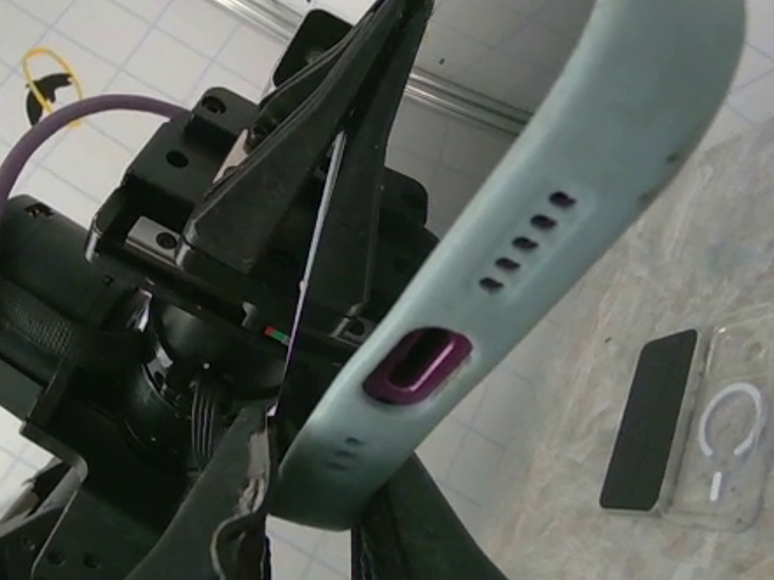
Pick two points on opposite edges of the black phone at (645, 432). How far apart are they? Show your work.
True span ≈ 14.3 cm
Edge pixels: (626, 508), (671, 334)
Apparent span = √((671 − 626)² + (508 − 334)²) = 180 px
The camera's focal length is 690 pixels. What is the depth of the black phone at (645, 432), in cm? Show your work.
Distance = focal length × true span ÷ apparent span = 690 × 14.3 ÷ 180 = 54.8 cm
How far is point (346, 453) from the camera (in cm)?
7.2
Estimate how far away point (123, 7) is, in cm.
88.3
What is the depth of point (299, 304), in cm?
16.9
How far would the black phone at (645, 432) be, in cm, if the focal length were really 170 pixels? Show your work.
Distance = focal length × true span ÷ apparent span = 170 × 14.3 ÷ 180 = 13.5 cm
